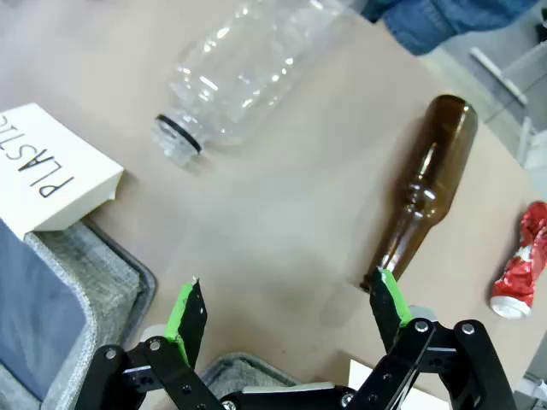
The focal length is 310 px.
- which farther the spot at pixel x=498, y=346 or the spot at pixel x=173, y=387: the spot at pixel x=498, y=346
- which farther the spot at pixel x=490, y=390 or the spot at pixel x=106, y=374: the spot at pixel x=106, y=374
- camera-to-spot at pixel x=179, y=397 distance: 75 mm
